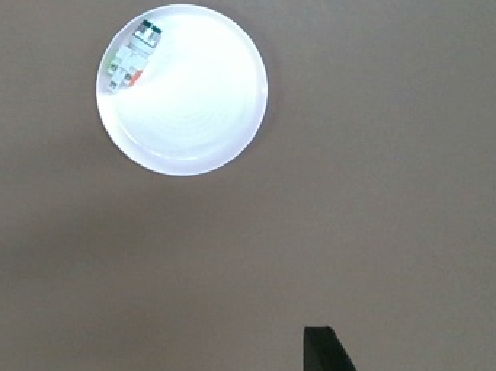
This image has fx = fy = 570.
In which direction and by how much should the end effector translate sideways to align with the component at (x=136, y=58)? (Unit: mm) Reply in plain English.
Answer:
For the fingers to line up with the component at (x=136, y=58), the hand should shift 25 mm left.
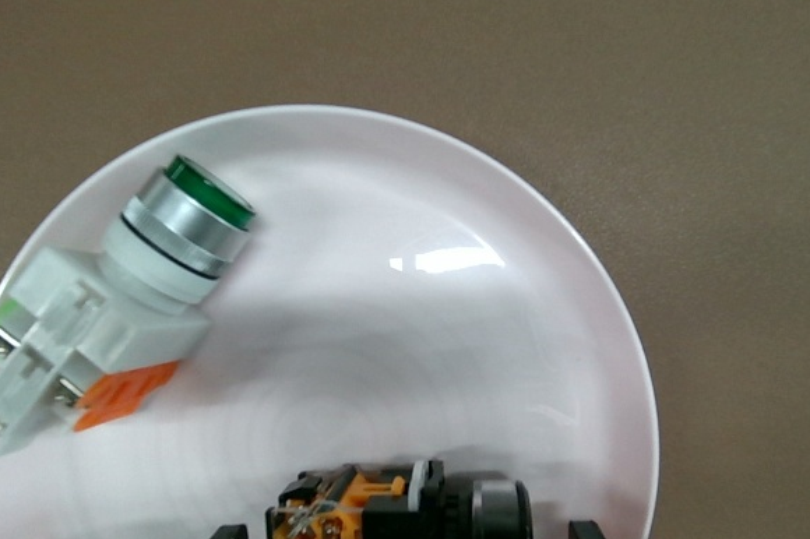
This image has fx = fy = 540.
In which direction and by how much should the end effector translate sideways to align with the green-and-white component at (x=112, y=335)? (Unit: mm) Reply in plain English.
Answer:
For the fingers to line up with the green-and-white component at (x=112, y=335), the hand should shift 66 mm left.
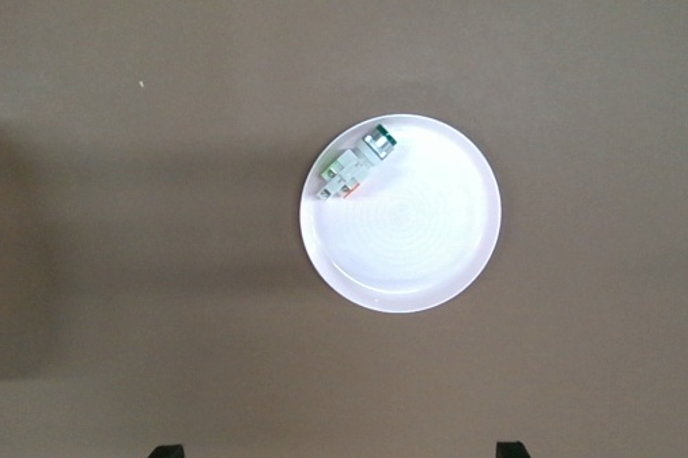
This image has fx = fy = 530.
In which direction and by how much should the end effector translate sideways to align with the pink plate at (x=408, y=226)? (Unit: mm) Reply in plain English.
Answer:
For the fingers to line up with the pink plate at (x=408, y=226), the hand should shift 45 mm right.
